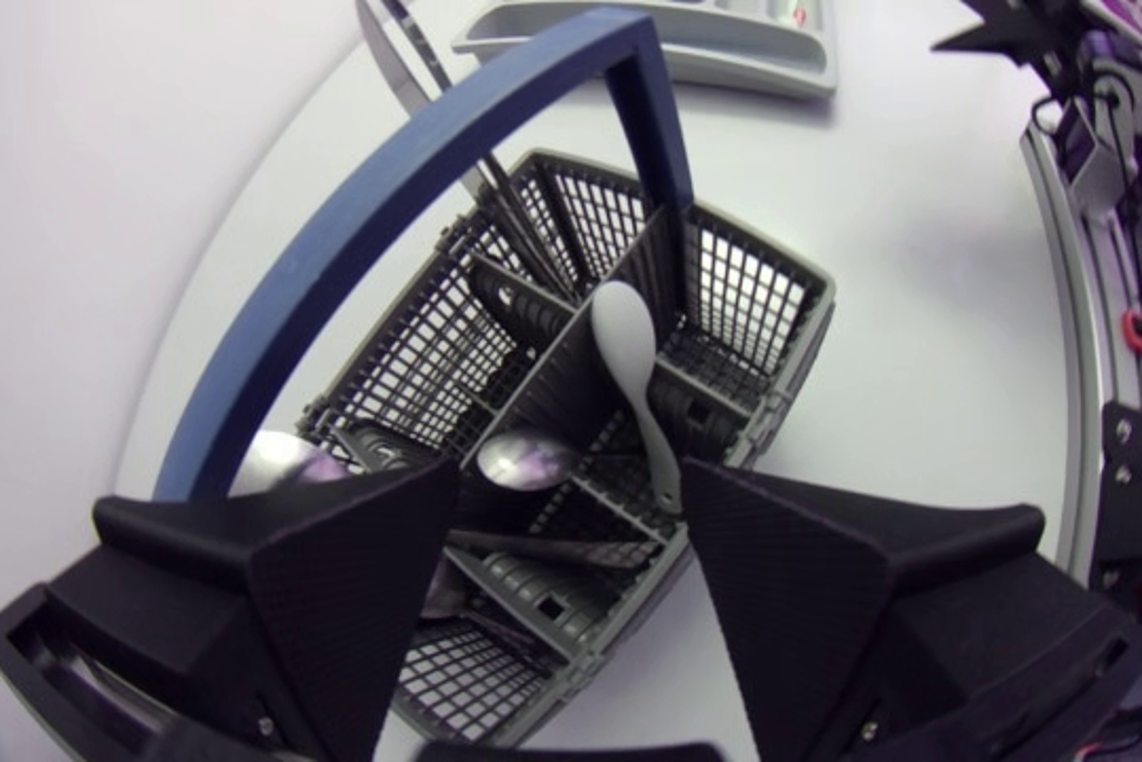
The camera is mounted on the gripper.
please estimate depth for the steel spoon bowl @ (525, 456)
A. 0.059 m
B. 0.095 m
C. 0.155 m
C.
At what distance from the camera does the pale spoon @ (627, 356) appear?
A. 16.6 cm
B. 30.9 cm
A.
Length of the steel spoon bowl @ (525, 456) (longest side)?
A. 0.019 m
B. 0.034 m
B.
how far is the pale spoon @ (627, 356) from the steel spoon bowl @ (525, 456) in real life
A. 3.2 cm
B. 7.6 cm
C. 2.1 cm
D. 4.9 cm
D.
